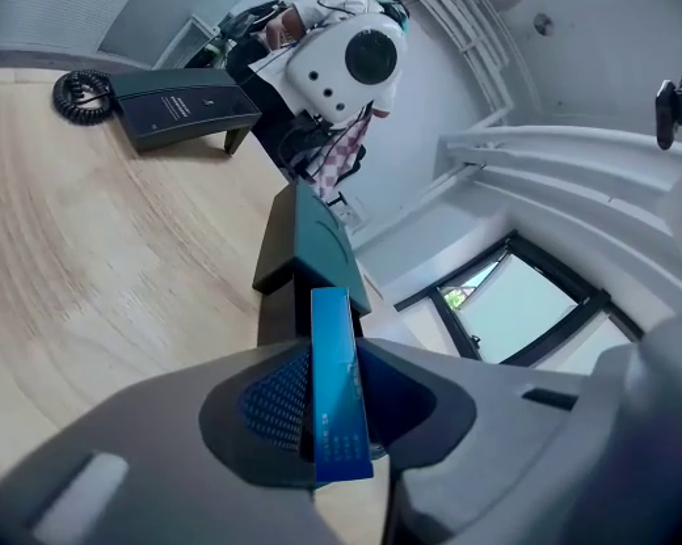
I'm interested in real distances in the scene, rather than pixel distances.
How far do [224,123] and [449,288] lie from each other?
190.9 cm

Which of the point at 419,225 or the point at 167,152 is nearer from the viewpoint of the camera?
the point at 167,152

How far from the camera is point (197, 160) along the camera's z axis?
215mm

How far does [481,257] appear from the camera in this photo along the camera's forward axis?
4.934 feet

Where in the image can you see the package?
[337, 398]

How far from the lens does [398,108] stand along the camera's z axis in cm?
178.3

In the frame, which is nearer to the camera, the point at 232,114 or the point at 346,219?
the point at 232,114

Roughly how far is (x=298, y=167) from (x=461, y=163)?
1.809m

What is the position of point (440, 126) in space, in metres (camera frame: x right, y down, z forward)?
(1.242, -1.749, 1.884)

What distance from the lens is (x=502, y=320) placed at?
4.401 ft

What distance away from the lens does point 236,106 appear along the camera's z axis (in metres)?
0.203

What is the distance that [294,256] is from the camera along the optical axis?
0.193 metres

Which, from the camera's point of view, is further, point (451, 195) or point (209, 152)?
point (451, 195)

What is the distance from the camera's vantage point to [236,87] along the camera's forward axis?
206 mm

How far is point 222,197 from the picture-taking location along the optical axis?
237mm

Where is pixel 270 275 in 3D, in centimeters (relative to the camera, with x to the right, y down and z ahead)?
(-7.6, 0.5, 20.7)

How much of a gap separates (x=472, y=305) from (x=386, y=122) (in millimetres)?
2183

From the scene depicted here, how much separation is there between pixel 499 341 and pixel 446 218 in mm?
1191
